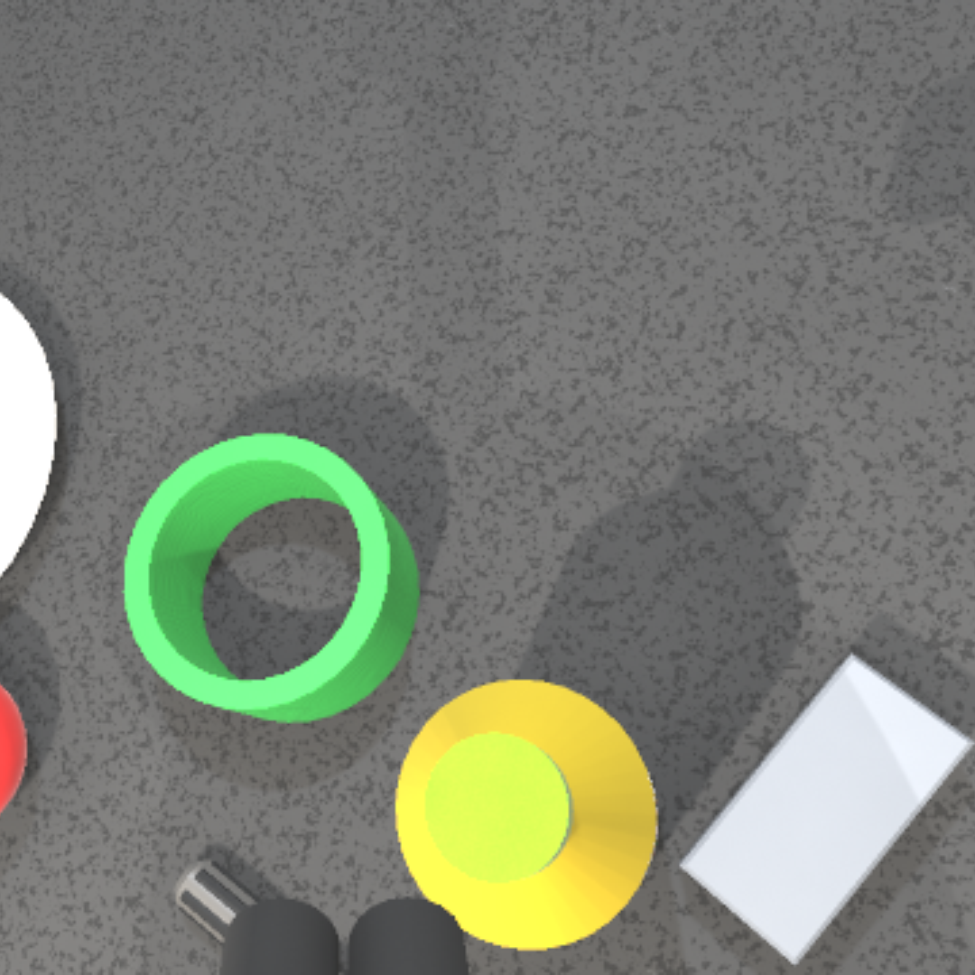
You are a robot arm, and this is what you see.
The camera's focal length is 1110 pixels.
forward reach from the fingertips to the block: 17.0 cm
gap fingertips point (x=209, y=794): 28.2 cm
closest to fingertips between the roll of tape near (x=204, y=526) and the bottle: the bottle
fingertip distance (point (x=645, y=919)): 25.5 cm
